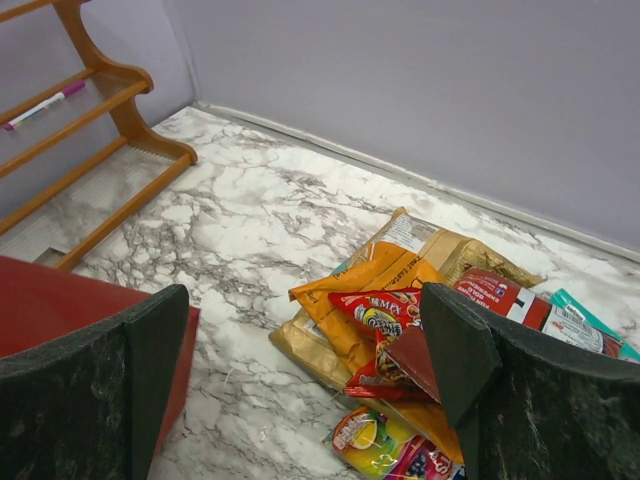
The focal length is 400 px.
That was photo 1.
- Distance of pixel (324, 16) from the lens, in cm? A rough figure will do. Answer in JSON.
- {"answer_cm": 58}
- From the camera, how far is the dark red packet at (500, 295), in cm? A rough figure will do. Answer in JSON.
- {"answer_cm": 40}
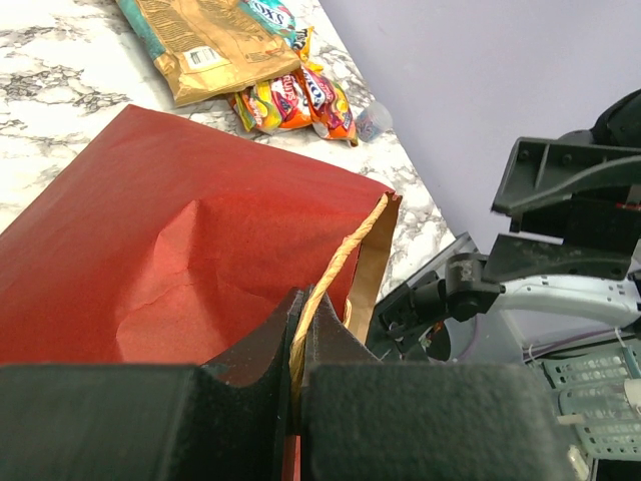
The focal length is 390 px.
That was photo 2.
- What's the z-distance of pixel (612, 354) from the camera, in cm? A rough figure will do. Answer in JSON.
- {"answer_cm": 76}
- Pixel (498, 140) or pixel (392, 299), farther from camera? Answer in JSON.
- {"answer": "pixel (498, 140)"}
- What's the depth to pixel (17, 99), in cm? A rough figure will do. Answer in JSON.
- {"answer_cm": 38}
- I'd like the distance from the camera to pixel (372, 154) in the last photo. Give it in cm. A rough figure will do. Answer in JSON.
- {"answer_cm": 77}
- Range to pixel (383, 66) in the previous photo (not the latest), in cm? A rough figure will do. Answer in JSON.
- {"answer_cm": 58}
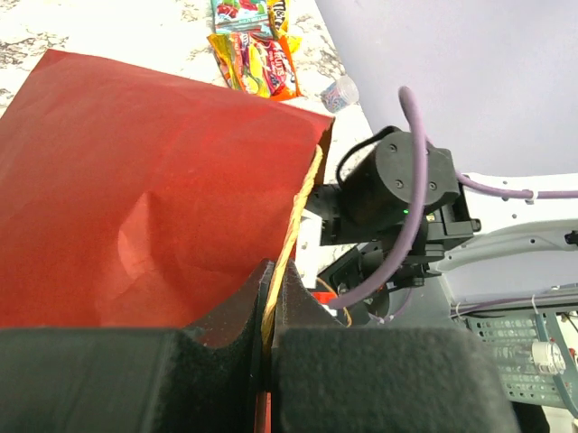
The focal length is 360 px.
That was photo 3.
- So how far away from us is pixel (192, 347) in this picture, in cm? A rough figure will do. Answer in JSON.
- {"answer_cm": 4}
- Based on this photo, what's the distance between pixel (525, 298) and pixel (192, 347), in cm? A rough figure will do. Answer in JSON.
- {"answer_cm": 92}
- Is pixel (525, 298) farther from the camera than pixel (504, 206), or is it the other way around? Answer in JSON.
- {"answer": "pixel (525, 298)"}
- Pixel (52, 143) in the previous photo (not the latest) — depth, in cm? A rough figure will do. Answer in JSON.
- {"answer_cm": 39}
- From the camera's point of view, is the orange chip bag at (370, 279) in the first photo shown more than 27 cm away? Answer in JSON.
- {"answer": true}
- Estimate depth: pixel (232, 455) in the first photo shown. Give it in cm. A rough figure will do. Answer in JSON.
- {"answer_cm": 39}
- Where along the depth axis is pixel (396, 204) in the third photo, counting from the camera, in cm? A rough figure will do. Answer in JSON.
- {"answer_cm": 24}
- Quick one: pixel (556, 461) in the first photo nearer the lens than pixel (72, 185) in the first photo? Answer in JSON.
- {"answer": true}
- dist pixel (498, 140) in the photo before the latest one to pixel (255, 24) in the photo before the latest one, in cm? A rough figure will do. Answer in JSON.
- {"answer_cm": 51}
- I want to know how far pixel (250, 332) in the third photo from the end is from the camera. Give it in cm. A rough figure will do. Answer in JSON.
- {"answer_cm": 48}
